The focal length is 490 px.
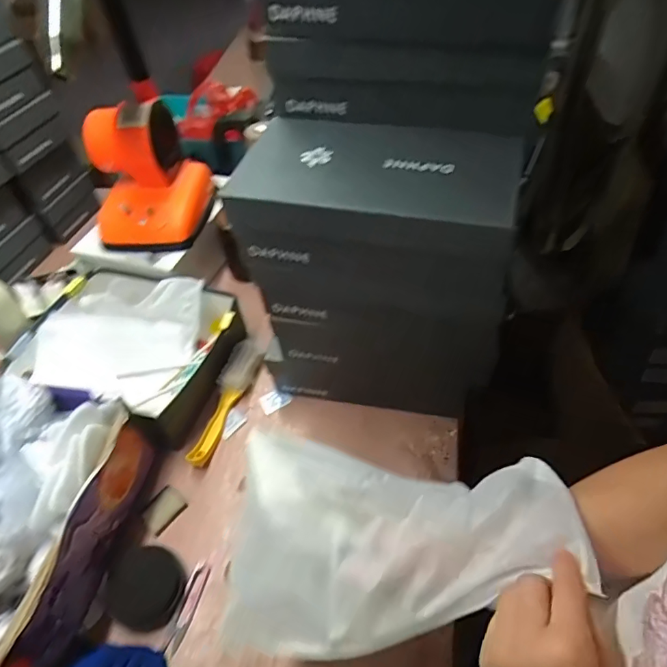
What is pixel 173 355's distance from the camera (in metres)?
0.848

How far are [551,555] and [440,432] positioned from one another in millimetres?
374

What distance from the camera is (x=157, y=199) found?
0.861 meters

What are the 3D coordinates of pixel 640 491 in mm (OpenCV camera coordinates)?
(240, 124, 382)

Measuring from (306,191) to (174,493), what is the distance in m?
0.474

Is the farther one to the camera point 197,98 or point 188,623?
point 197,98

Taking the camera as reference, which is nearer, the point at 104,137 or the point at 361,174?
the point at 361,174

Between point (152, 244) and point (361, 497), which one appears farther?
point (152, 244)

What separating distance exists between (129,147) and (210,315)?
1.014ft

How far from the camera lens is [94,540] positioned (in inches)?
23.60

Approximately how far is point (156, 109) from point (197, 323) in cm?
36.0

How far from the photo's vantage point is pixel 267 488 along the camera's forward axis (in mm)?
476

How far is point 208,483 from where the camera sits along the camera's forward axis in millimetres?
712

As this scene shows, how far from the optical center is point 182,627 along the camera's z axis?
23.20 inches

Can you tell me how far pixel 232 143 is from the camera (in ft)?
3.356

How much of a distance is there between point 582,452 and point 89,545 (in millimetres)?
986

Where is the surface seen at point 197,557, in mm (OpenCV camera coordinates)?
(-177, 293, 637)

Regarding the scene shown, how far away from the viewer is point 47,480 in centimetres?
55.0

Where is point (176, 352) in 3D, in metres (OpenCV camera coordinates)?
(-0.273, 0.034, 0.848)

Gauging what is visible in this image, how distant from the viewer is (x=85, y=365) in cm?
83.6

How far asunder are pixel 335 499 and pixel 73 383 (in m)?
0.588

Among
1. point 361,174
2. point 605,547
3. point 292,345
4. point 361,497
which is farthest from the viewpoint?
point 292,345

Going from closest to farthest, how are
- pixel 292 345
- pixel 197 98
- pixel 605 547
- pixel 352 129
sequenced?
pixel 605 547
pixel 352 129
pixel 292 345
pixel 197 98
